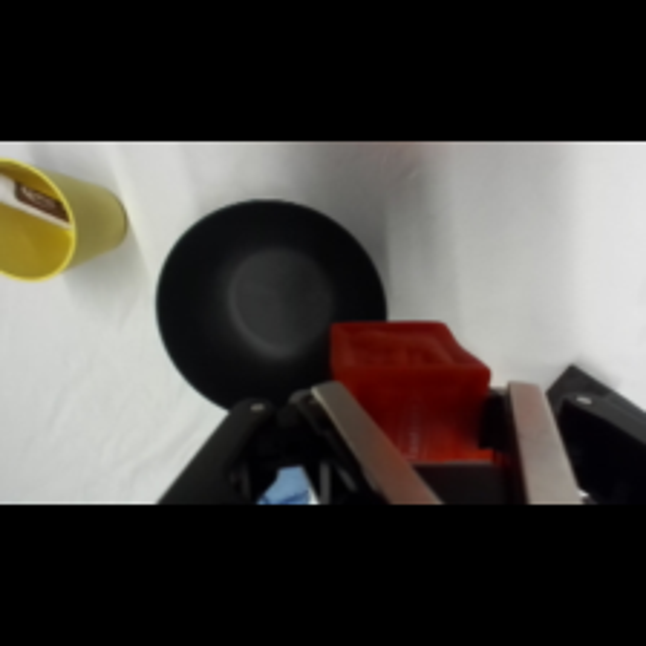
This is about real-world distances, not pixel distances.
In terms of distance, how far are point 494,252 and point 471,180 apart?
0.07 meters

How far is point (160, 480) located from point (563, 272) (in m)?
0.46

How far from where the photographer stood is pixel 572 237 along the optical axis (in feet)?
0.99

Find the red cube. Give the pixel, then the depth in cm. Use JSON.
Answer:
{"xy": [408, 387], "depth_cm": 12.3}

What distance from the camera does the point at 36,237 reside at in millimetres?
285

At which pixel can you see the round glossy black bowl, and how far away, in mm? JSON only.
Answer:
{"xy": [260, 310], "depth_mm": 328}

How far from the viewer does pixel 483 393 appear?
0.12m

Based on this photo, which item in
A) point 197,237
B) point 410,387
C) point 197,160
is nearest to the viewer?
point 410,387

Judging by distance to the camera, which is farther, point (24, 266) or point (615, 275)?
point (615, 275)

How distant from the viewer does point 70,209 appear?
0.763 ft

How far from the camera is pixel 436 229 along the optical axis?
30.3cm

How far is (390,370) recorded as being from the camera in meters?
0.12

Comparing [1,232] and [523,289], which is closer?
[1,232]

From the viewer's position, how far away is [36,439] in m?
0.38

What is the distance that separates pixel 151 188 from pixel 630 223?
411 mm

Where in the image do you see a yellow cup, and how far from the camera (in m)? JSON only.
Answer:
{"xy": [93, 223], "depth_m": 0.258}

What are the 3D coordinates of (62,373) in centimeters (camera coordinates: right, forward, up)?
(-26.7, 35.6, -4.7)

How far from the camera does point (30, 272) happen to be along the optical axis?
260 millimetres

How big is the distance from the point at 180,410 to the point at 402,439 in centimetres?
30.2

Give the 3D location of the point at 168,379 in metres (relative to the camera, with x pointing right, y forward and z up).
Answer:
(-0.158, 0.354, -0.053)
